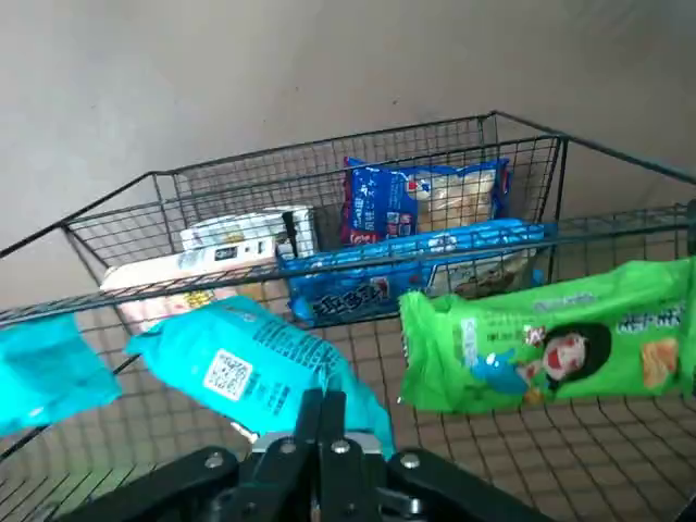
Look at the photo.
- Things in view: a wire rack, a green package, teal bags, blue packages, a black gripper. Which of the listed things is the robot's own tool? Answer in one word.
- Gripper
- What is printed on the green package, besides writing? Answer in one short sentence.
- It has a cartoon-like face with dark hair printed on it.
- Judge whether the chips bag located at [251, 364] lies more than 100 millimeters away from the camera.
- yep
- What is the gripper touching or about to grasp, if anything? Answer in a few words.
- A teal snack bag
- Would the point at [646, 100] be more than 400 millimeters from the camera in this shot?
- yep
